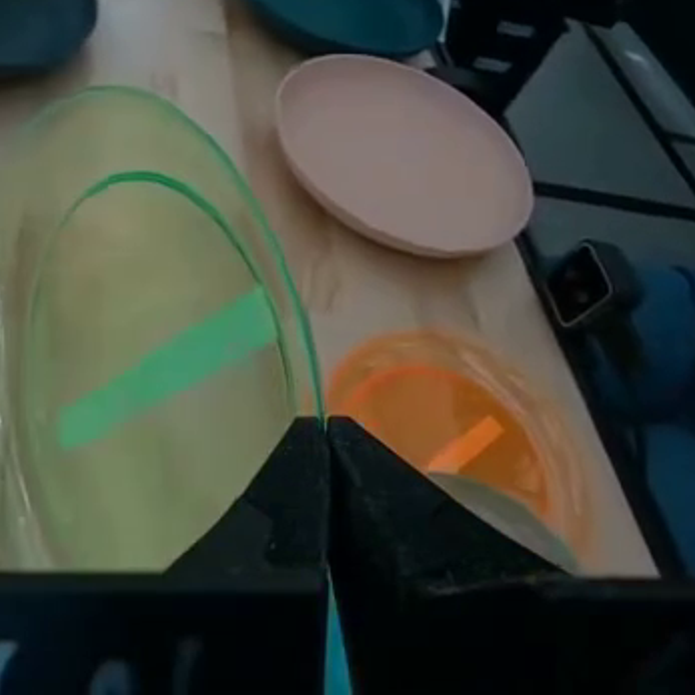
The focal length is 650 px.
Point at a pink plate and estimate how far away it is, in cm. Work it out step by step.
Position in the image: (409, 163)
Edges: (278, 89), (523, 226)
Size in the image = √((523 - 278)² + (226 - 89)²) = 281 px
Actual size ≈ 19.8 cm
Distance from the camera = focal length × actual size / size in the image = 650 × 19.8 / 281 = 45.8 cm
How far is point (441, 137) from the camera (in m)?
0.52
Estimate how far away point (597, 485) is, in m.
0.38
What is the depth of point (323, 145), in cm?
46.5
